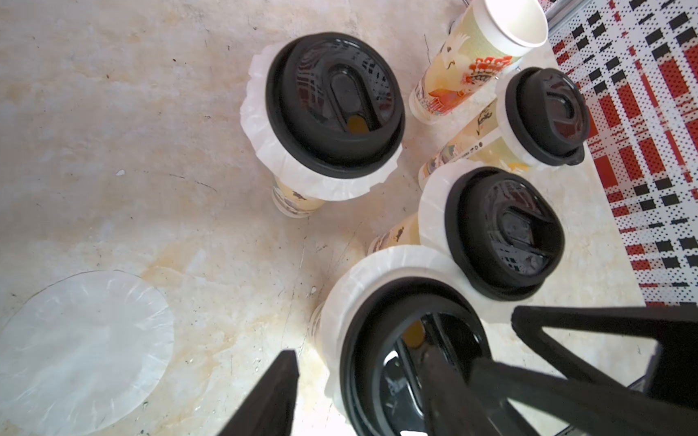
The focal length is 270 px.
Quick one: depth of the loose sheet near (83, 353) (cm)?
Answer:
24.0
How much distance lies between the loose sheet near (83, 353) and the point at (57, 396), point to point (cm)?
Answer:
3.0
From the camera, how far is the point at (578, 136) (cm)?
Answer:
23.4
Can you tell how far the point at (91, 261) is from the camera (cm)?
Answer:
25.5
What's the z-distance of the point at (510, 257) from the camera (cm)?
Answer:
16.8
How far off is the point at (578, 136) from the point at (467, 371) (cm)?
Answer:
22.0
